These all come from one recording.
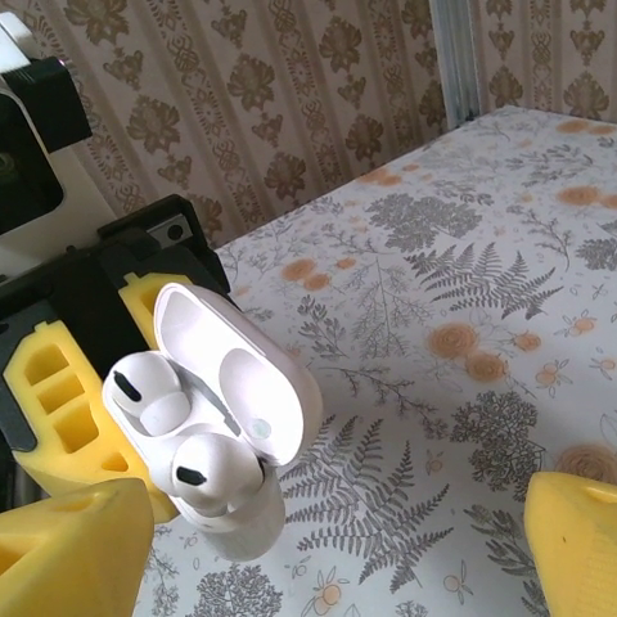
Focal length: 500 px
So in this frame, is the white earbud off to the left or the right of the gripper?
left
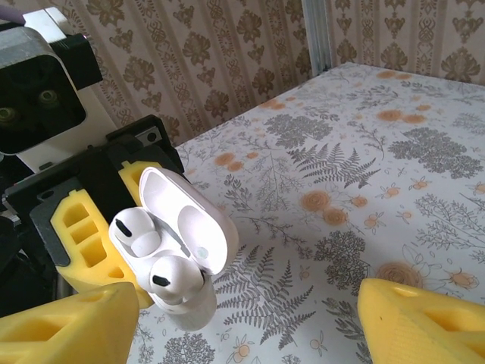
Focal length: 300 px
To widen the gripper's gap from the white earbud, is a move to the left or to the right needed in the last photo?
right
